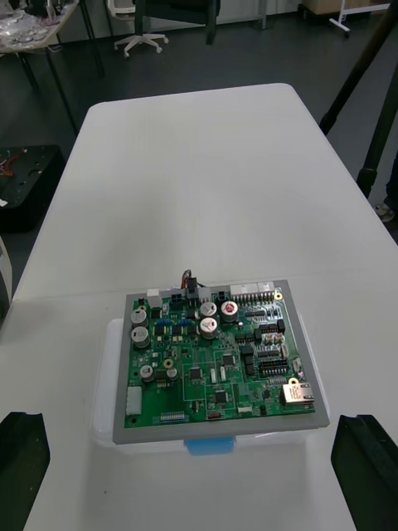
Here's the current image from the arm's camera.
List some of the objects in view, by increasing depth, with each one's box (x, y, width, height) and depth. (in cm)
- green circuit board: [124, 290, 191, 139]; 31.3 cm
- clear plastic box: [91, 317, 238, 138]; 32.9 cm
- black tripod: [319, 0, 79, 197]; 99.6 cm
- white office chair: [107, 0, 61, 58]; 372.0 cm

